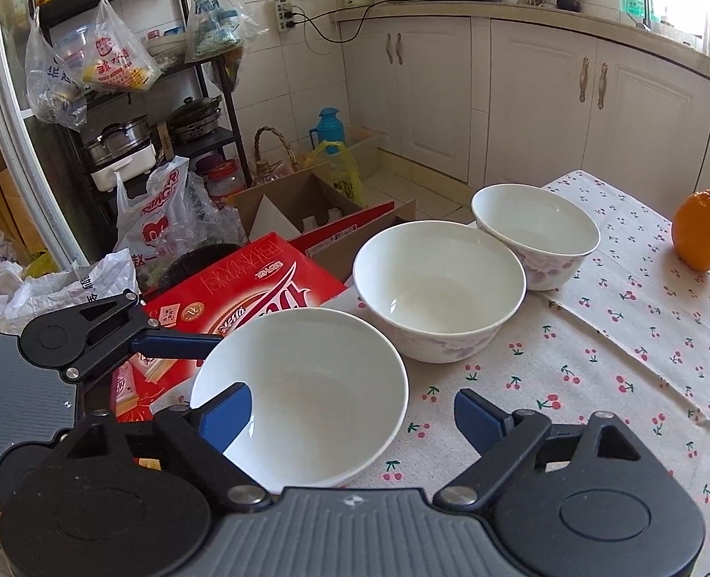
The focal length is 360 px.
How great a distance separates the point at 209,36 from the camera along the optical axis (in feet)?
2.74

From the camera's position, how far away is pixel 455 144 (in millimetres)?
1322

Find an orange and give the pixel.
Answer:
(701, 232)

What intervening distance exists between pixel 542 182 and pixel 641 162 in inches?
14.98

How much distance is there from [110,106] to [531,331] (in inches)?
61.08

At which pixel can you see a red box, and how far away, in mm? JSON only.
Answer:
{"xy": [249, 285], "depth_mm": 533}

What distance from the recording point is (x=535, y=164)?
106.3cm

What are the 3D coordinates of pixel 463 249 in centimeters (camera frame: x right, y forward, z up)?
(7.9, 25.5, 2.9)

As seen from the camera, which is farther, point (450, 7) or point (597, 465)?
point (450, 7)

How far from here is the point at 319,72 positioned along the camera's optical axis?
151.4cm

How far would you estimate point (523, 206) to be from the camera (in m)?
0.30

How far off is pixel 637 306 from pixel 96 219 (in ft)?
4.61

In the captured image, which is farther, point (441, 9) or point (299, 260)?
point (441, 9)

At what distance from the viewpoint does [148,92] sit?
3.705 ft

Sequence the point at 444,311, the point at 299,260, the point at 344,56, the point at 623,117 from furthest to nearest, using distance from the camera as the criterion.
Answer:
the point at 344,56
the point at 623,117
the point at 299,260
the point at 444,311

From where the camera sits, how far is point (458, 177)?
55.30 inches

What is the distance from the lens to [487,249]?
0.800 ft

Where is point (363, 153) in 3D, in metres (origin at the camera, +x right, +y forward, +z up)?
(0.038, 1.601, 0.628)

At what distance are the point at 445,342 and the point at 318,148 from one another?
113.2cm
